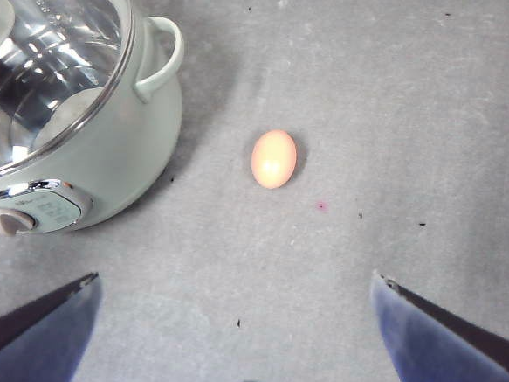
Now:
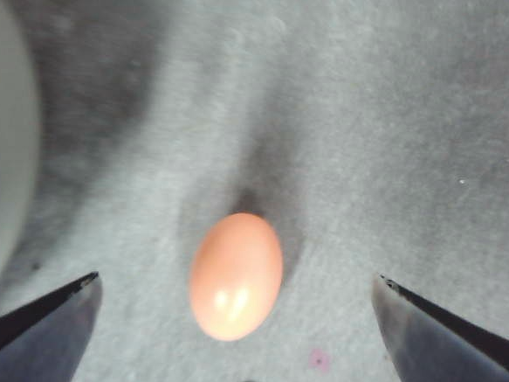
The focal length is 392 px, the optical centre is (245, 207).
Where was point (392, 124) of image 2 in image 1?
[346, 95]
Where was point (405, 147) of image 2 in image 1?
[354, 104]
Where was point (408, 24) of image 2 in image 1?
[348, 55]
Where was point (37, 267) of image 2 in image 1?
[172, 179]
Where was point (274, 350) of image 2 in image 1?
[297, 204]
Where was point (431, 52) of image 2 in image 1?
[361, 64]
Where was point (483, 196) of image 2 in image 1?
[396, 120]
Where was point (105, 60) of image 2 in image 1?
[206, 88]
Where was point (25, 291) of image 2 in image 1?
[167, 191]
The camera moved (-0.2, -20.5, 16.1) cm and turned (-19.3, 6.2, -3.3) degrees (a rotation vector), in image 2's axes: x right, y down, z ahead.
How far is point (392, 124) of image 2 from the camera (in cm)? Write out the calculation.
In image 1: (346, 95)
Lens distortion: small
Corrected for the turn = (346, 95) rotated by (19.3, -6.2, 3.3) degrees = (326, -58)
Disparity in y = -58 - 124 = -182 px
Pixels from centre = -58 - 207 = -265 px
Depth = (focal length * move down - pixels from centre * move ahead) / disparity = (392 * (-20.5) - (-265) * 16.1) / (-182) = (-8036 - (-4266.5)) / (-182) = -3769.5 / (-182) = 20.7 cm
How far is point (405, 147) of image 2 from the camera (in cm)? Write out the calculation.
In image 1: (354, 104)
Lens distortion: small
Corrected for the turn = (354, 104) rotated by (19.3, -6.2, 3.3) degrees = (333, -46)
Disparity in y = -46 - 147 = -193 px
Pixels from centre = -46 - 207 = -253 px
Depth = (focal length * move down - pixels from centre * move ahead) / disparity = (392 * (-20.5) - (-253) * 16.1) / (-193) = (-8036 - (-4073.3)) / (-193) = -3962.7 / (-193) = 20.5 cm
